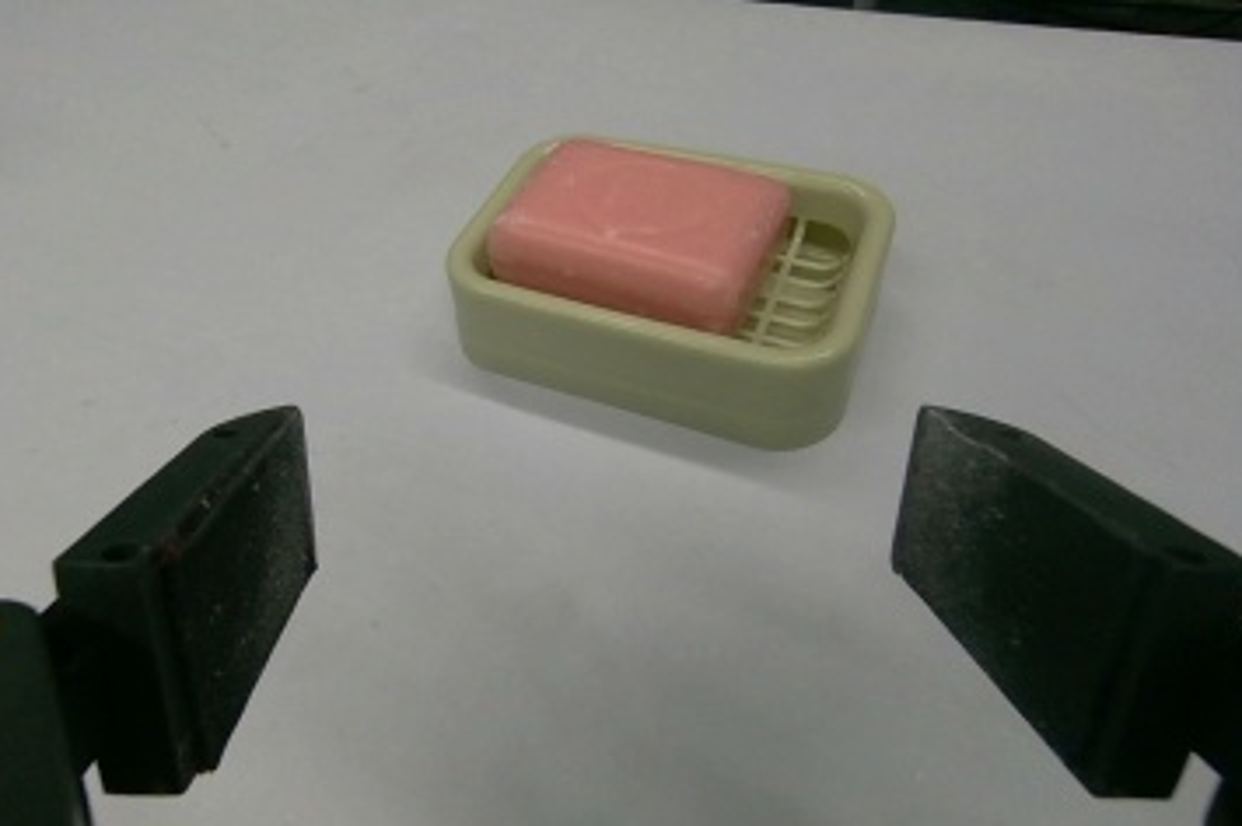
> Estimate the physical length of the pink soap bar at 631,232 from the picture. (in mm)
76 mm
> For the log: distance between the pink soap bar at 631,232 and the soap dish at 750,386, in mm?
54 mm
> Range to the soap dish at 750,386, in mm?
199 mm
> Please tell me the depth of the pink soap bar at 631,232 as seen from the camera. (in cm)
21.1 cm
